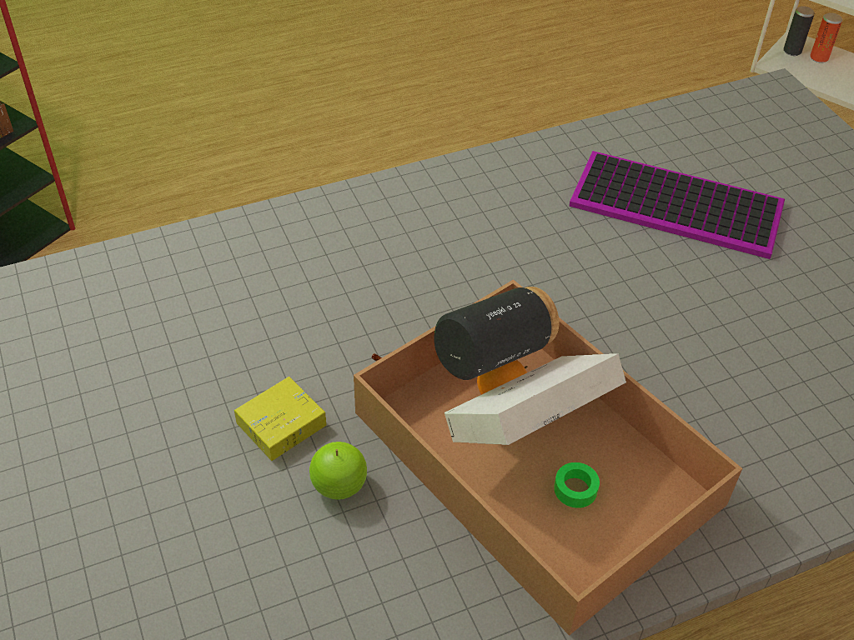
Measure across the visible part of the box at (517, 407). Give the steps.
True size ≈ 22.0 cm
Edges: (453, 439), (619, 359)
Apparent size = √((619 - 453)² + (439 - 359)²) = 184 px
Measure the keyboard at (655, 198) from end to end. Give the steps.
True size ≈ 30.0 cm
Edges: (579, 179), (777, 229)
Apparent size = √((777 - 579)² + (229 - 179)²) = 204 px
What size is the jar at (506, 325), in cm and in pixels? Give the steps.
True size ≈ 15.9 cm
Edges: (437, 355), (554, 305)
Apparent size = √((554 - 437)² + (355 - 305)²) = 127 px
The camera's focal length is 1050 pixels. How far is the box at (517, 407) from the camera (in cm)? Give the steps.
Depth = focal length × true size / apparent size = 1050 × 22.0 / 184 = 125.5 cm
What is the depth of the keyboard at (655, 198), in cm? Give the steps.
Depth = focal length × true size / apparent size = 1050 × 30.0 / 204 = 154.4 cm
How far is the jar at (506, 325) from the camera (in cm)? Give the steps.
Depth = focal length × true size / apparent size = 1050 × 15.9 / 127 = 131.5 cm
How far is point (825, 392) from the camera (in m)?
1.35
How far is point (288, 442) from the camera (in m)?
1.26
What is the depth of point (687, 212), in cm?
155.2
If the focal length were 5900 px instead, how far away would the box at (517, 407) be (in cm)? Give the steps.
Depth = focal length × true size / apparent size = 5900 × 22.0 / 184 = 705.4 cm
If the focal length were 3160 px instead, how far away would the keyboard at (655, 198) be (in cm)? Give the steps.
Depth = focal length × true size / apparent size = 3160 × 30.0 / 204 = 464.7 cm
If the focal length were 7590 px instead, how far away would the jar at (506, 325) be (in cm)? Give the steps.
Depth = focal length × true size / apparent size = 7590 × 15.9 / 127 = 950.2 cm
